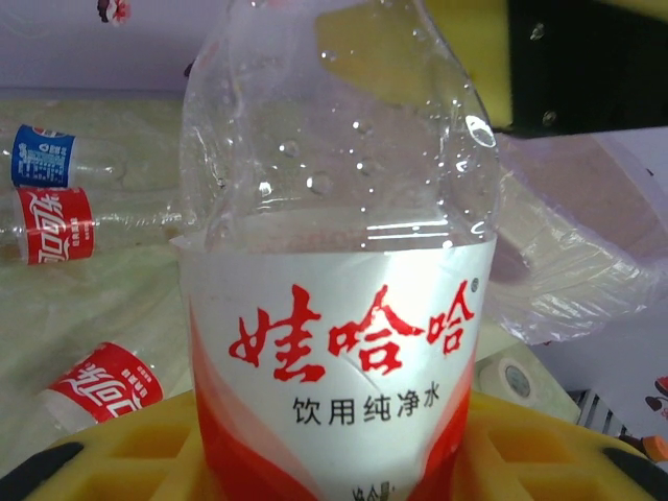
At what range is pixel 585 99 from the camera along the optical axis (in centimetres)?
12.3

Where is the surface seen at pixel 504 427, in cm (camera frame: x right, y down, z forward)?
(2.9, 3.0, 6.9)

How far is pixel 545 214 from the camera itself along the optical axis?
200 mm

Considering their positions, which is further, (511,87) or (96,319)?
(96,319)

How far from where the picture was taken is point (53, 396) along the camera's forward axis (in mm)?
257

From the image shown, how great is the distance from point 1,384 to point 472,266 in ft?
1.184

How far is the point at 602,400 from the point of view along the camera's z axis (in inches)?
26.75

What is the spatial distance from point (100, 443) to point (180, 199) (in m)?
0.407

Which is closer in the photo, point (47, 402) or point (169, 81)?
point (47, 402)

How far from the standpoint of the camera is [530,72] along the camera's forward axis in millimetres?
120

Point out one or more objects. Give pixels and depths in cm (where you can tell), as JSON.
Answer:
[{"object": "clear plastic bottle", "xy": [334, 344]}, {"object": "tape roll", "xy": [511, 378], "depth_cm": 55.1}]

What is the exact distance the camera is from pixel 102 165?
1.272ft

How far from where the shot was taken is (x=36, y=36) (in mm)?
439

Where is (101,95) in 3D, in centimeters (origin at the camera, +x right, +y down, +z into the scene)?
(-29.3, -19.5, 51.2)

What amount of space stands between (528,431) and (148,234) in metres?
0.401

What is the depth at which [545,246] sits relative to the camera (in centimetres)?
20.7

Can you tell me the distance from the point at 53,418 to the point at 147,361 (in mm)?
65

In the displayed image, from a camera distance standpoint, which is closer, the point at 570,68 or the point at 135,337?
the point at 570,68
